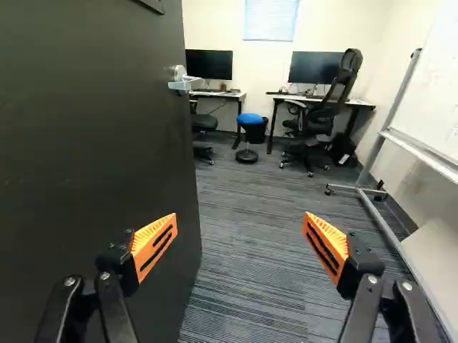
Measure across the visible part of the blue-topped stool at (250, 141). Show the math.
True size ≈ 62.0 cm
Edges: (250, 163), (252, 113)
Size in pixels = sqrt((252 - 250)^2 + (163 - 113)^2) = 50 px
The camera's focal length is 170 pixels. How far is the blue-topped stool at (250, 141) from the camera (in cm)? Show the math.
Depth = focal length * true size / size in pixels = 170 * 62.0 / 50 = 210.8 cm
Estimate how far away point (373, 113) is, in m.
2.08
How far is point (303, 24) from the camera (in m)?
2.15
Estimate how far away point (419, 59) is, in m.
1.10
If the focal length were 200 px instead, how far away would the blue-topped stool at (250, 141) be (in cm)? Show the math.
Depth = focal length * true size / size in pixels = 200 * 62.0 / 50 = 248.0 cm
